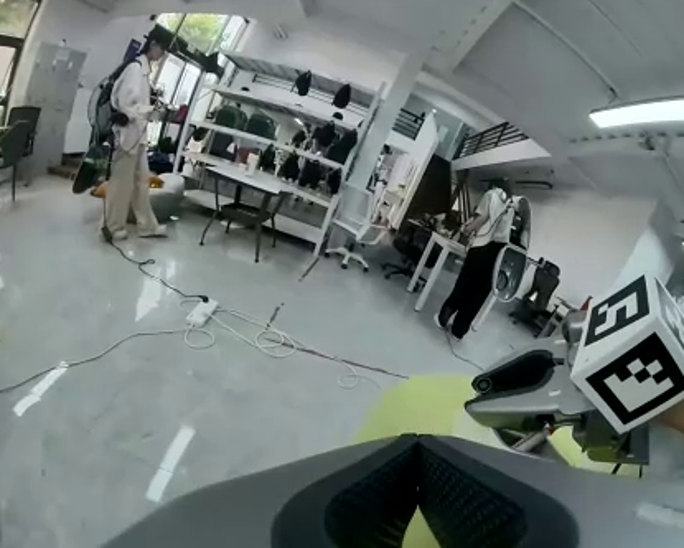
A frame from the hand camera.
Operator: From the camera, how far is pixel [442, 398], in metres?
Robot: Estimated at 0.295 metres.
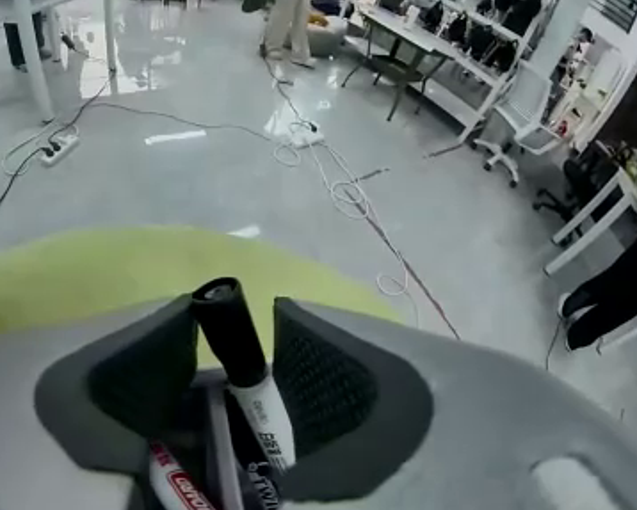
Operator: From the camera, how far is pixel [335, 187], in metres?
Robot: Estimated at 1.312 metres.
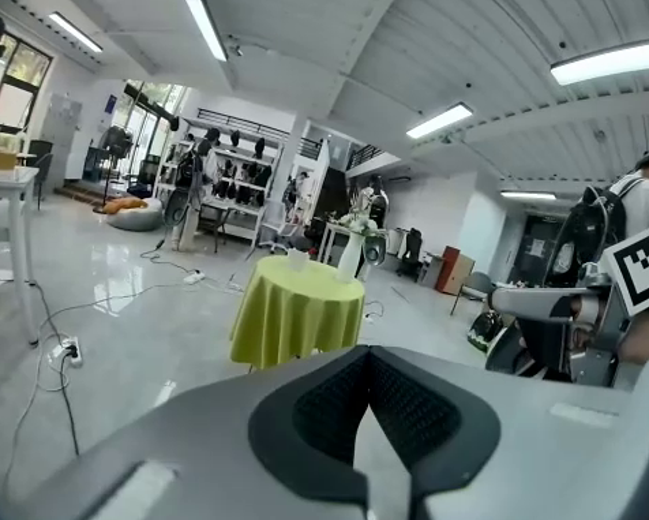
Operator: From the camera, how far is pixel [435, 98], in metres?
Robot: Estimated at 1.991 metres.
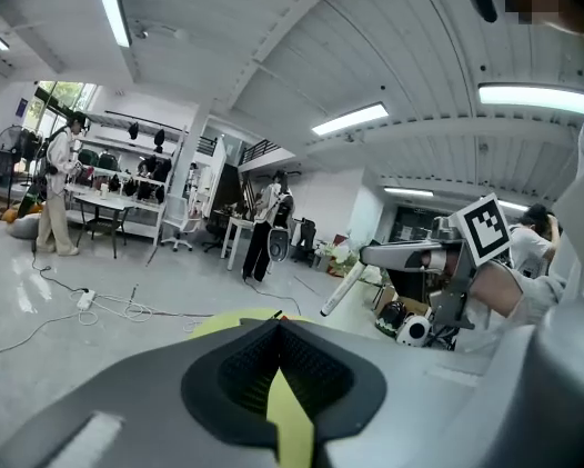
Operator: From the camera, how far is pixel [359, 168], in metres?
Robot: Estimated at 3.988 metres.
